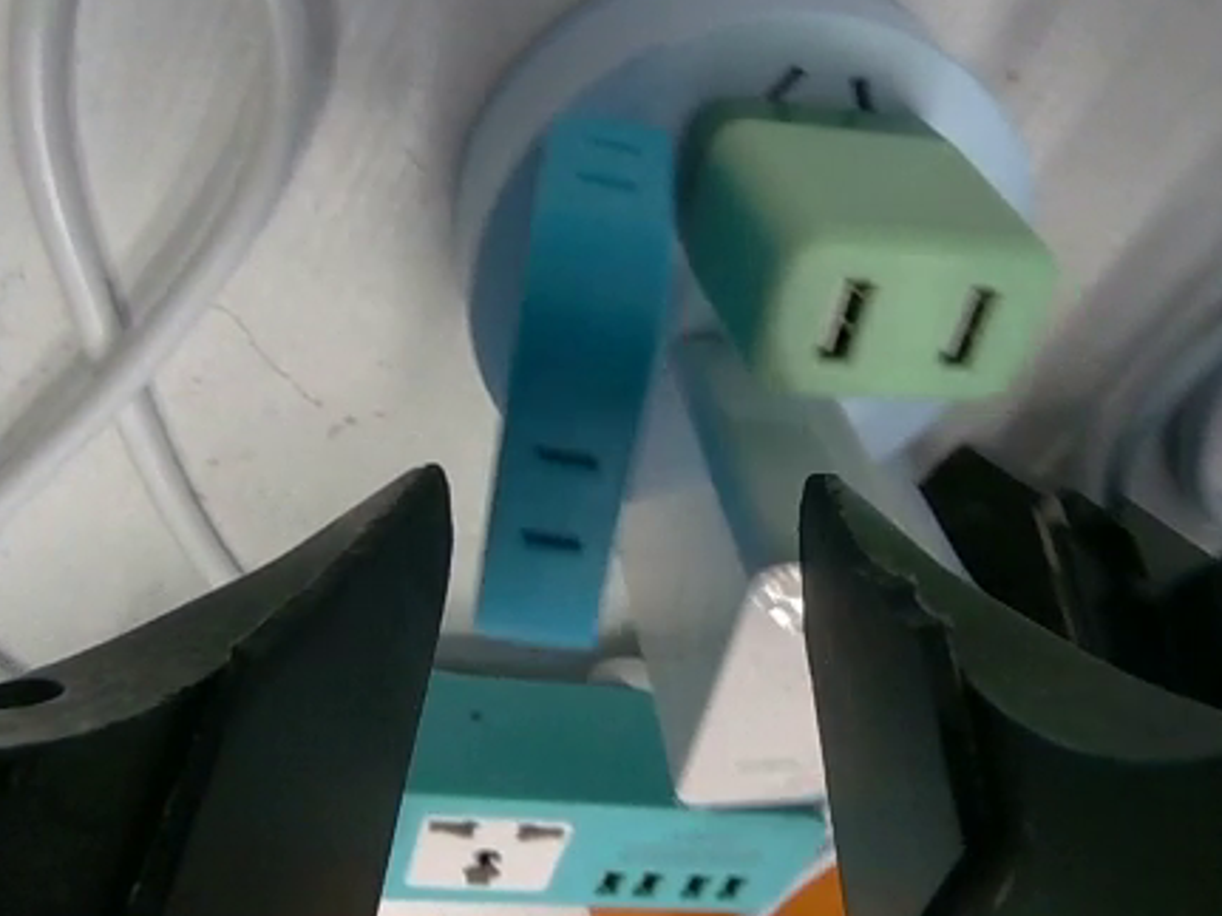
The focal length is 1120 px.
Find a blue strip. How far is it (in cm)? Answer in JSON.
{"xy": [599, 267], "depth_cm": 13.4}
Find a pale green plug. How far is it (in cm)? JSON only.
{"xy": [866, 267], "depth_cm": 13.8}
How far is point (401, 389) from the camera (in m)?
0.223
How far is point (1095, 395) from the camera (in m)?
0.270
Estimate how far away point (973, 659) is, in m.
0.083
